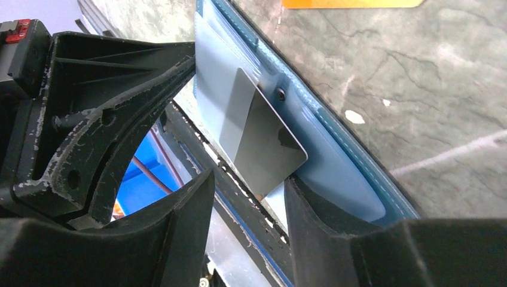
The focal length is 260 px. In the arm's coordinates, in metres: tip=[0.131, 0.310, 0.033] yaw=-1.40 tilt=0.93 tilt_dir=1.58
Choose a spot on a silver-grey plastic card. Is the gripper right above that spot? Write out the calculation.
Silver-grey plastic card: at (268, 155)
Spot straight below the gripper: (265, 164)
Gap right in the image: about 0.003 m
Gap up in the image: about 0.010 m
Image right, in the arm's axes = (cos(yaw), sin(yaw)) = (cos(-1.40), sin(-1.40)) = (0.170, -0.985)
Image up, in the arm's axes = (-sin(yaw), cos(yaw)) = (0.985, 0.170)
Move = gap right * image right + gap up * image up = 0.003 * (0.170, -0.985) + 0.010 * (0.985, 0.170) = (0.010, -0.001) m
Target = tip + move = (0.131, 0.310) + (0.010, -0.001) = (0.141, 0.309) m
Distance to move = sqrt(0.010^2 + (-0.001)^2) = 0.010 m
Lined up (within 0.02 m)? 0.010 < 0.02, so yes
